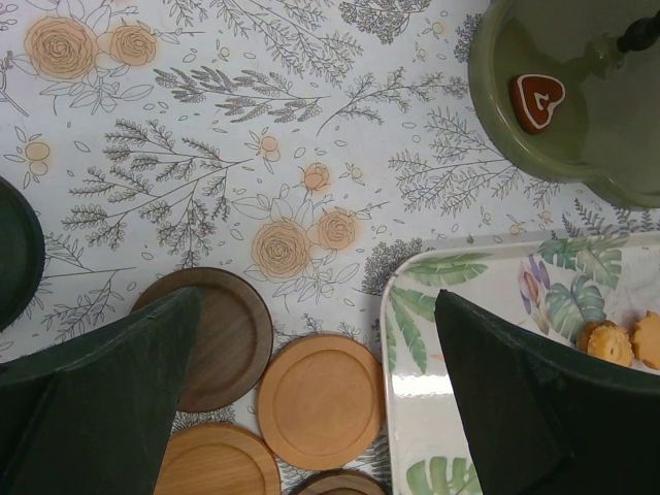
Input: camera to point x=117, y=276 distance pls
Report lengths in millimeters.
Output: Looking through the camera, point x=117, y=276 is about 246 millimeters away.
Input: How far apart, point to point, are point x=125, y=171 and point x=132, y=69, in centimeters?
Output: The direct distance between point x=125, y=171 and point x=132, y=69 works out to 6.6 centimeters.
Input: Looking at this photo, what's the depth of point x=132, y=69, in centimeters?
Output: From the lens, point x=132, y=69 is about 25.3 centimeters away.
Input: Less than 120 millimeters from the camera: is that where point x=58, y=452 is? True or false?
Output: true
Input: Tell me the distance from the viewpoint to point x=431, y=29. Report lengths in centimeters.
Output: From the viewpoint of this photo, point x=431, y=29 is 30.7 centimeters away.
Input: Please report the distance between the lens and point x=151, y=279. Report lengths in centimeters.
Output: Along the camera's viewing axis, point x=151, y=279 is 25.0 centimeters out.
